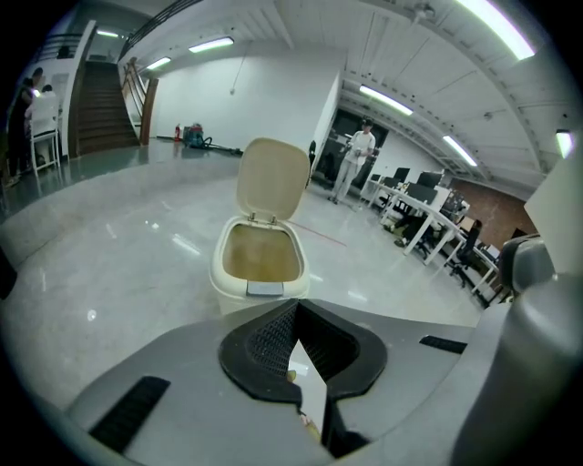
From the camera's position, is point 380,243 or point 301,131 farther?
point 301,131

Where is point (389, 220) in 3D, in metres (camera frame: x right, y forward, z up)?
(1.849, 2.375, 0.244)

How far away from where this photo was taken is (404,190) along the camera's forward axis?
6.576 feet

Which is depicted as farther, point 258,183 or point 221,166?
point 221,166

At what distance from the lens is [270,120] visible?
203.0 cm

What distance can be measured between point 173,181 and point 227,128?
6.214 ft

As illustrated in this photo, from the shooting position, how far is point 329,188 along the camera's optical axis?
3634mm

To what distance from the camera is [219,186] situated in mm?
1535

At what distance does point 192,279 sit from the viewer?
534 millimetres

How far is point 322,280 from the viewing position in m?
0.812

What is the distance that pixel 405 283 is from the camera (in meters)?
1.048

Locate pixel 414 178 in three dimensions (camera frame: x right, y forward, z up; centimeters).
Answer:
(399.6, 354.0, 181.2)

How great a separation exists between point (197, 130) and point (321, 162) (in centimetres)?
353.1

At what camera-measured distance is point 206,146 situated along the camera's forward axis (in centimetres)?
217.1

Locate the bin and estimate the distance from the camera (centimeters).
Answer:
[260,284], 22.7 centimeters

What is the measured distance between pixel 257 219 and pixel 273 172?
6.10 inches

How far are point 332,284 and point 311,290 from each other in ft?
0.550

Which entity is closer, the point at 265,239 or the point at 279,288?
the point at 279,288
